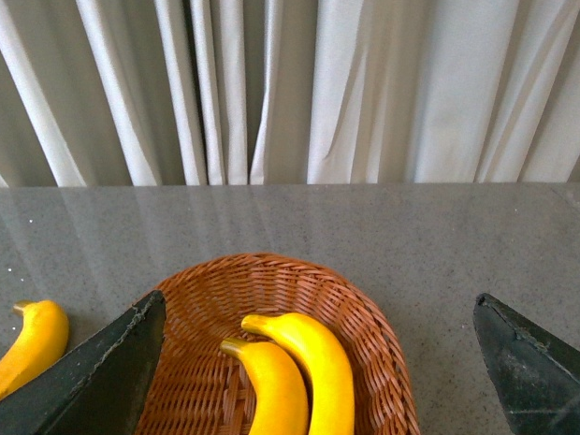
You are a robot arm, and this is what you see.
What's the range from the camera to point <486, 170>? Roughly is fine. 63 cm.
In this photo, does point <396, 103> lie less than 80 cm from the point the shot was taken from? Return a boolean. True
Next, the distance between point <486, 170> and point <399, 242>. Roughly is fine. 24 cm.
Depth of point <122, 215> from the viewer? Roughly is fine. 58 cm.
